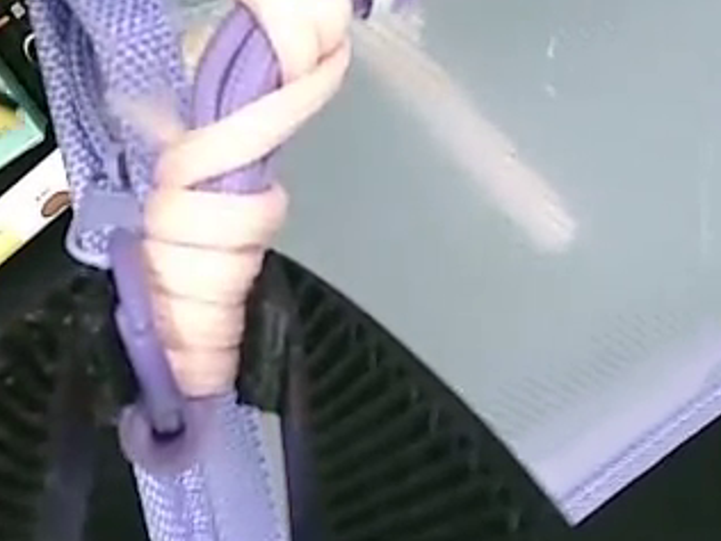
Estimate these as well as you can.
range to the pouch seen at (628, 76):
0.246m.
depth to pixel (167, 377):
0.113m.
d(the pouch seen at (628, 76), pixel (167, 377)):
0.167m.
